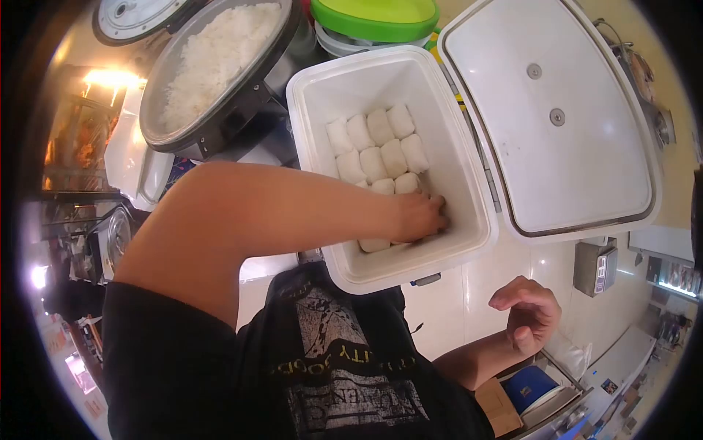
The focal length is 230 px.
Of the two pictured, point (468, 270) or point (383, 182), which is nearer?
point (383, 182)

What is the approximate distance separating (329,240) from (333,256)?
0.256ft

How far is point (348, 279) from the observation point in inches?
10.55

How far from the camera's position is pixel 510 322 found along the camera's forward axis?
9.87 inches

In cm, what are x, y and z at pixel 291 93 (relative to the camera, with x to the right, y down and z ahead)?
(-10.9, -18.0, 27.1)

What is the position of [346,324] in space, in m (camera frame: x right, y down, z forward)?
(-0.024, 0.116, 0.231)

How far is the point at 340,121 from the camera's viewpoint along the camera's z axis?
419 mm

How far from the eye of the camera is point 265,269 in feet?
1.694

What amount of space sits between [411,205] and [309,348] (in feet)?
0.749

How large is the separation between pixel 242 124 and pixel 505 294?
1.192 feet

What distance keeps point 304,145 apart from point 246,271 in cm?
40.8

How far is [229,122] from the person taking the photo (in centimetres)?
22.5

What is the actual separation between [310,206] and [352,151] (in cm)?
27.4

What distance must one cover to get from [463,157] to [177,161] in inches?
22.93

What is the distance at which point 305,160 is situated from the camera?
0.885ft

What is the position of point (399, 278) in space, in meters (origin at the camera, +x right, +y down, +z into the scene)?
(0.038, 0.071, 0.267)

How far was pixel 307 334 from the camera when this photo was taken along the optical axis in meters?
0.231

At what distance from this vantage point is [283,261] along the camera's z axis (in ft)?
1.700

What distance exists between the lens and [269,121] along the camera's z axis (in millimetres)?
256
